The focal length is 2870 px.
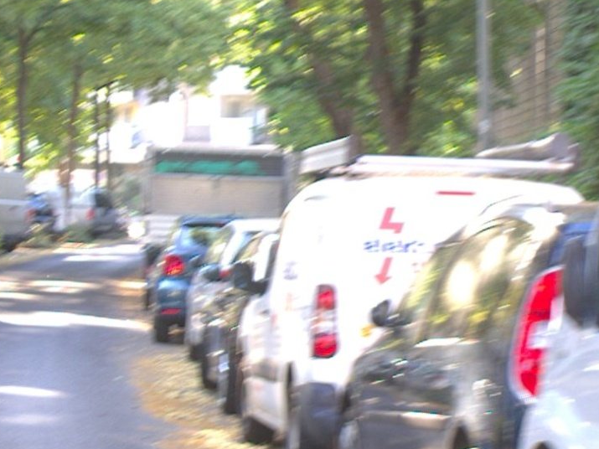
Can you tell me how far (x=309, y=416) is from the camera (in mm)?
16711

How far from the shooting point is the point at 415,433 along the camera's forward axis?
1326 cm

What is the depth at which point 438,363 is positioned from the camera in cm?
1303

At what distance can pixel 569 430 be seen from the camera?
32.1 feet

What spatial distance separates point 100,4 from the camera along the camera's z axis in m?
71.1

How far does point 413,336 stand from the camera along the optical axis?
13.8 m

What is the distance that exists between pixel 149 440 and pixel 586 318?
428 inches

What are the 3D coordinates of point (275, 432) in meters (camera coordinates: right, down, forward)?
(-0.16, 1.36, 18.93)

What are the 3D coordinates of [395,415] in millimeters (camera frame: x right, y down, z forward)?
(465, 917, 13920)

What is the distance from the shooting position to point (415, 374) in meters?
13.4

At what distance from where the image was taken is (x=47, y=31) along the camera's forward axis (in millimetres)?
78095

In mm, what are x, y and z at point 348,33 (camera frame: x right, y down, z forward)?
(962, -3790, 57393)

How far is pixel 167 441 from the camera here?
20.0m
